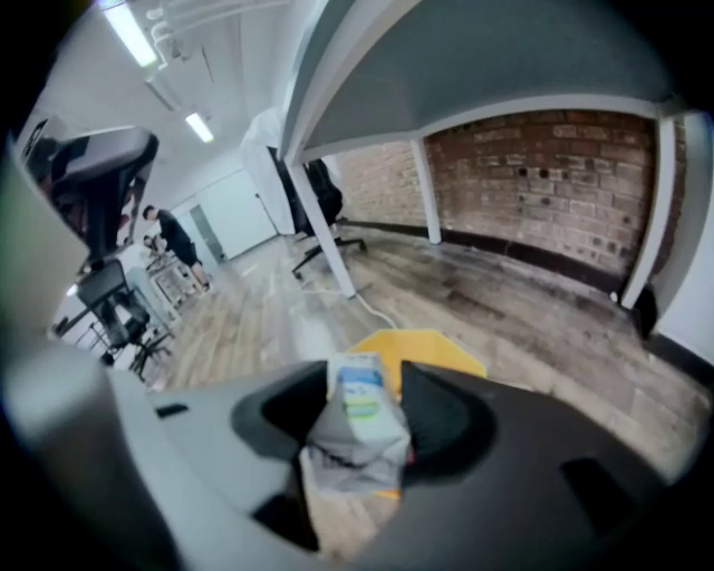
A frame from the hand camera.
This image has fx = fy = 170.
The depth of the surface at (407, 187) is 110.9 cm.
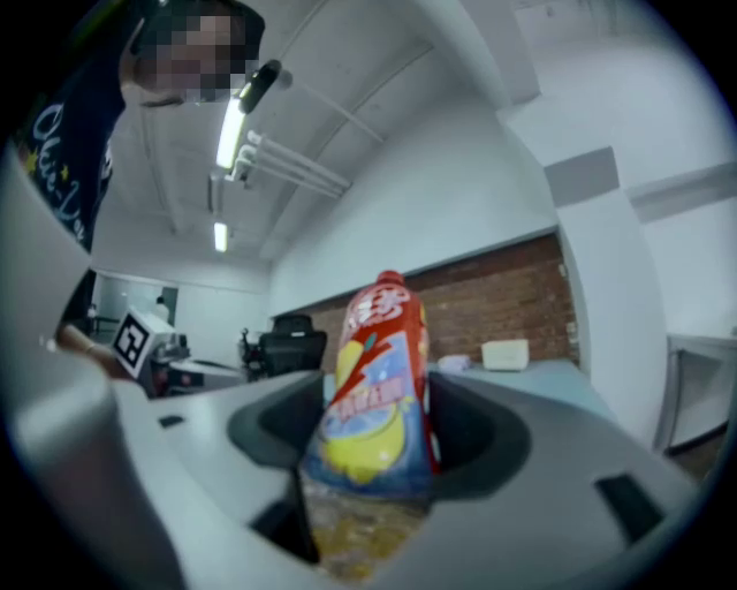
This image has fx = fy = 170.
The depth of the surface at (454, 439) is 6.2 cm.
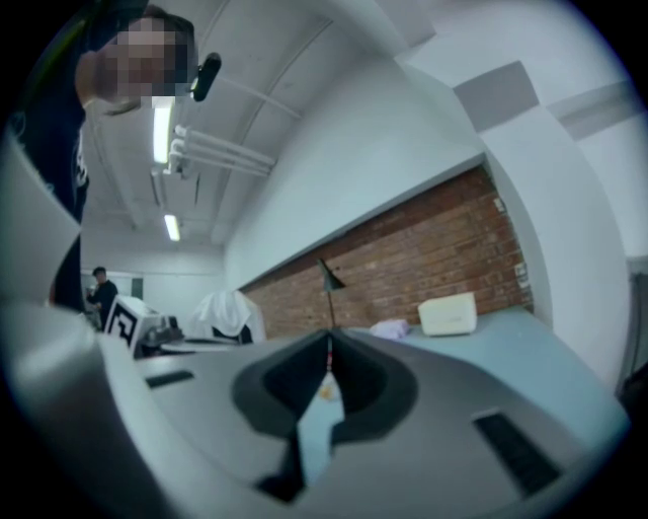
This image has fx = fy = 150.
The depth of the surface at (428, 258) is 68.7 cm.
